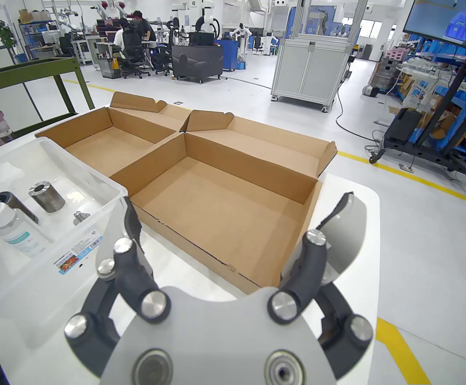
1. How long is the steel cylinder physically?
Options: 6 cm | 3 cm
6 cm
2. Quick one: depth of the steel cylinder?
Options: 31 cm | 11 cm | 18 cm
31 cm
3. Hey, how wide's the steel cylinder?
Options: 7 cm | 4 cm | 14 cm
4 cm
